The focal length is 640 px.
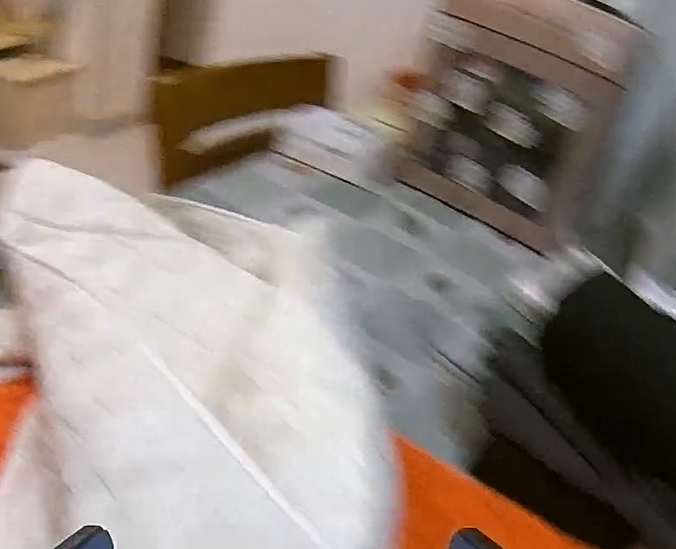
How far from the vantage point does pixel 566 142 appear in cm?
81.3

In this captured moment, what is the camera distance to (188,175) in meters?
0.856

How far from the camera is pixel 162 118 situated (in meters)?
0.801

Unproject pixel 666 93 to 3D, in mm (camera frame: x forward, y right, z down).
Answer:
(887, 507, -296)

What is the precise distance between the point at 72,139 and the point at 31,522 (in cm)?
271.3

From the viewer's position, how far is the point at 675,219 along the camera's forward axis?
69.2cm

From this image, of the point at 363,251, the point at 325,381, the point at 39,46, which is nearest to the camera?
the point at 325,381

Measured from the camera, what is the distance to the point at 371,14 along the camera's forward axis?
1131mm

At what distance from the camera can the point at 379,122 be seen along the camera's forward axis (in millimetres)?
926

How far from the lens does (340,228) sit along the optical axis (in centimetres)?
76.7

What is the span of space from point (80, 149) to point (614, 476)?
8.821 feet

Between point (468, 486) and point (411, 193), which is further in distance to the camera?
point (411, 193)

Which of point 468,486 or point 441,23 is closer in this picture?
point 468,486

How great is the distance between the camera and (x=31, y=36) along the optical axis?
2.757 metres

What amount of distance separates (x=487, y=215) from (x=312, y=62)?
396 mm

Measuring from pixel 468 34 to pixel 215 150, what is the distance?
0.386 meters

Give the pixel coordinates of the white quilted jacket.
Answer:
(211, 408)

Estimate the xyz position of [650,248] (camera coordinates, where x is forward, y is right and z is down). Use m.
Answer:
(0.739, 0.387, -0.044)
